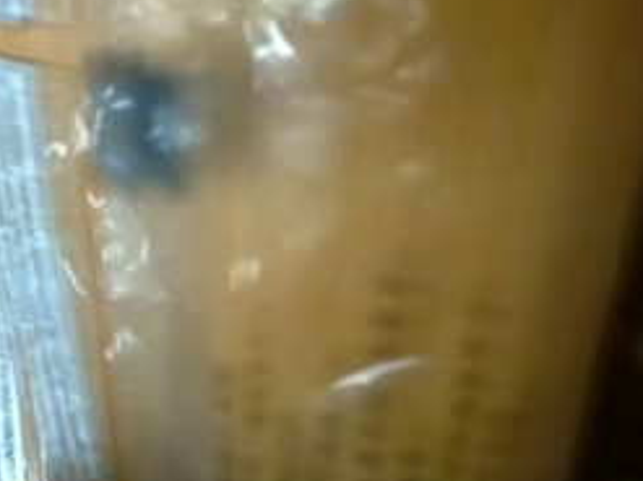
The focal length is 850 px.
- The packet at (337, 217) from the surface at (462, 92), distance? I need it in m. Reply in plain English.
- As the crow flies, the packet at (337, 217) to the surface at (462, 92) is 0.013 metres.
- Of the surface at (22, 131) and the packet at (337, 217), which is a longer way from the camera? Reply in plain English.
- Comparing the surface at (22, 131) with the packet at (337, 217), the object at greater depth is the surface at (22, 131).
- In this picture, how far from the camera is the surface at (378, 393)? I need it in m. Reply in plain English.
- In this image, the depth of the surface at (378, 393) is roughly 0.071 metres.
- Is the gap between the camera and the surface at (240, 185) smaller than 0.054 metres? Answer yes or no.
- No
